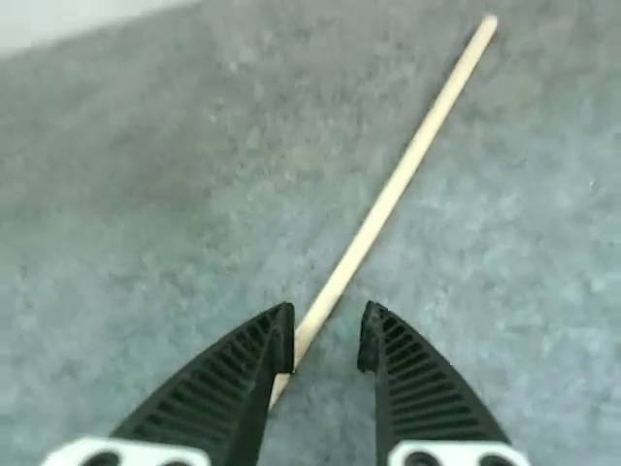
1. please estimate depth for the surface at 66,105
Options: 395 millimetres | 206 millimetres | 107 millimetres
206 millimetres
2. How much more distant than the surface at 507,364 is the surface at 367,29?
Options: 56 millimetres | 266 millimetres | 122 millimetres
56 millimetres
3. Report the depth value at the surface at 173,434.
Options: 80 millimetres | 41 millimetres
80 millimetres
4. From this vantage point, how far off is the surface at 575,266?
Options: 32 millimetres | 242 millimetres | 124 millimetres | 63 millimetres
124 millimetres
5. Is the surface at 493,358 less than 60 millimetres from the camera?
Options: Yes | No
No
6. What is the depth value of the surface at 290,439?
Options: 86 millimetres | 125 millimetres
125 millimetres
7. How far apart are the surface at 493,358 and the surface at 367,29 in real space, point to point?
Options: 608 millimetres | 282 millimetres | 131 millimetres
131 millimetres
